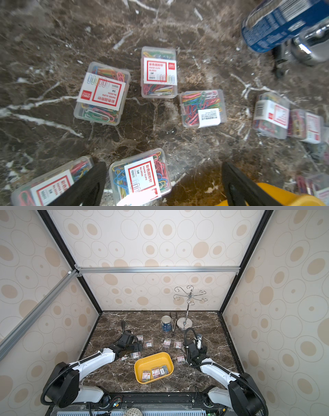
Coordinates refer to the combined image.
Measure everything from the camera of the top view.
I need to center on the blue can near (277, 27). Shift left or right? right
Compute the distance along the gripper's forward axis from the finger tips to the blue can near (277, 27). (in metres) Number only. 0.161
